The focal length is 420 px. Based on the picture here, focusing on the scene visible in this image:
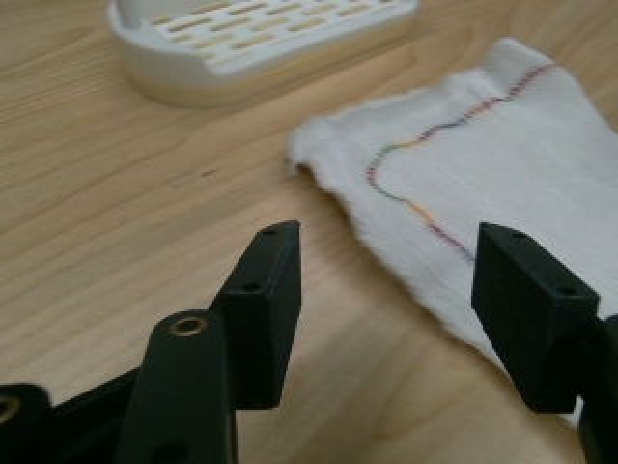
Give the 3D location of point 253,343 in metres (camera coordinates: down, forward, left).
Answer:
(0.019, 0.073, 0.009)

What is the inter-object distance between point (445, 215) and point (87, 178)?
0.13m

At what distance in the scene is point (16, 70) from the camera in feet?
0.63

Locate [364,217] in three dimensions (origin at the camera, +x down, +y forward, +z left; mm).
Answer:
(-5, 143, -19)

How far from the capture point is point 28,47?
0.666ft

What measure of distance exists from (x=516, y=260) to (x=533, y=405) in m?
0.03

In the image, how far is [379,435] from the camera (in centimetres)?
11.0

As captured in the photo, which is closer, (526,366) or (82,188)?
(526,366)

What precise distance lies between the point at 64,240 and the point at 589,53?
0.29 metres

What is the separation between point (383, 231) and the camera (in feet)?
0.46

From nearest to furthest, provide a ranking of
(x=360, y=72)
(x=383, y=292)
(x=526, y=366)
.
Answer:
(x=526, y=366), (x=383, y=292), (x=360, y=72)

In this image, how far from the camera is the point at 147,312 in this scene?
128 mm

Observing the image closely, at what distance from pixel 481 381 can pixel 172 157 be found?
0.13 metres

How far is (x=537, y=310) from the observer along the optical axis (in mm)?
69

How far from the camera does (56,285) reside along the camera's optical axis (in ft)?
0.43

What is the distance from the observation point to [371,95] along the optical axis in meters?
0.20

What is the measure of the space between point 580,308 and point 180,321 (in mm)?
65

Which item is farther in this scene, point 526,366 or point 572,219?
point 572,219

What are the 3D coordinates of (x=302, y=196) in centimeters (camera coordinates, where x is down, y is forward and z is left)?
(-1.3, 15.8, 0.2)

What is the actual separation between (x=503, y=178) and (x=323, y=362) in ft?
0.34

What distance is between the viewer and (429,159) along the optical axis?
0.17 metres

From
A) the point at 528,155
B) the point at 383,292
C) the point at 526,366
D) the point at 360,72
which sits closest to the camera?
the point at 526,366

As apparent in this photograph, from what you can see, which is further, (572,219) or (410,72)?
(410,72)
